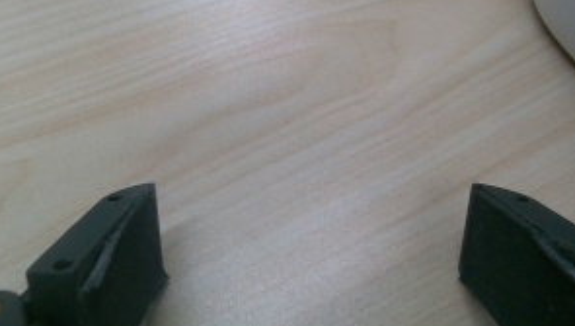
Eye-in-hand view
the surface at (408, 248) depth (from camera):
120 mm
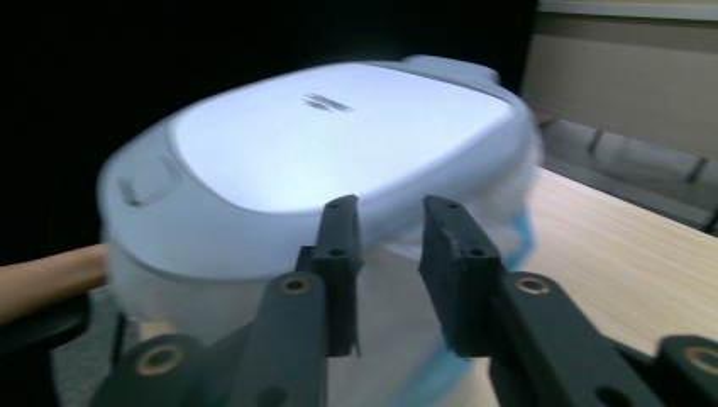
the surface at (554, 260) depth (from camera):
431 mm
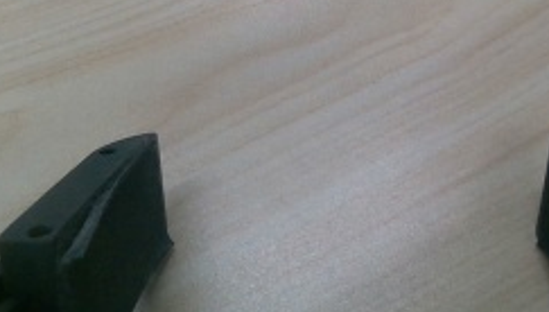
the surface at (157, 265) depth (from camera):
105 mm
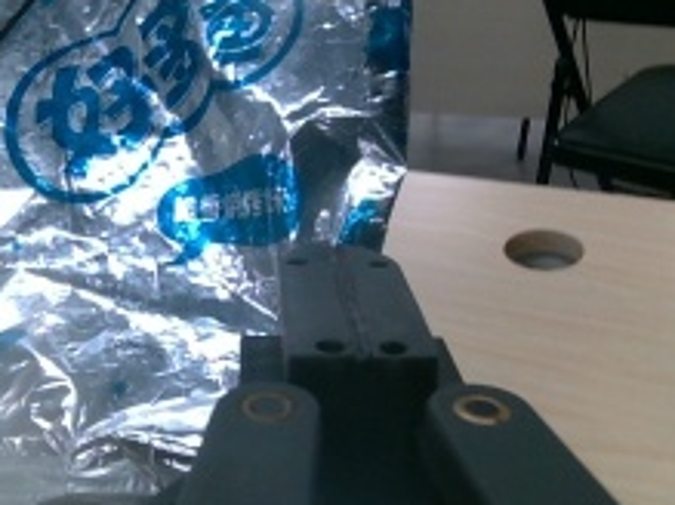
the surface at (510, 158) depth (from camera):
1993 mm
